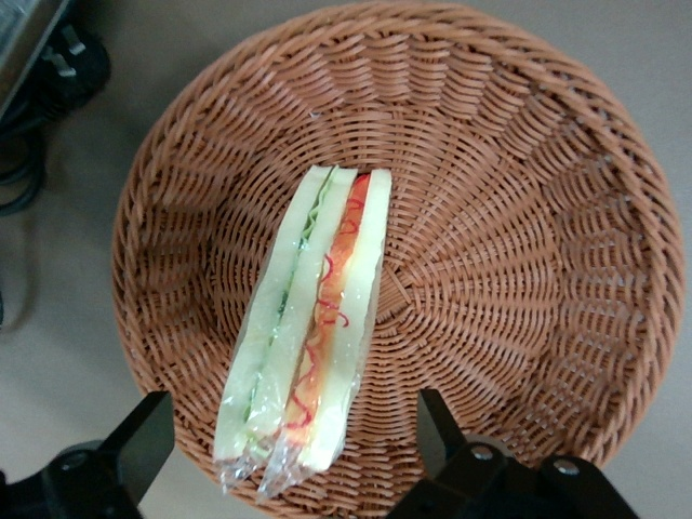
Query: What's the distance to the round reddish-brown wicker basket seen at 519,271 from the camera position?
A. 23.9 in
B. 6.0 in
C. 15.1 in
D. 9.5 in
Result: D
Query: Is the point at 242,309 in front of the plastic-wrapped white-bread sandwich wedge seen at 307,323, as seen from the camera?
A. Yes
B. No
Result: B
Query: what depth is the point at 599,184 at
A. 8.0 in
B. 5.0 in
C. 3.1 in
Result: A
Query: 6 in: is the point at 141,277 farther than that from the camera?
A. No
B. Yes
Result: B
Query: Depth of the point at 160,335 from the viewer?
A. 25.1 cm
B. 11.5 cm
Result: A
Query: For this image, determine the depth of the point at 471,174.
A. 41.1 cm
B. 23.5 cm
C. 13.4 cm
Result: B
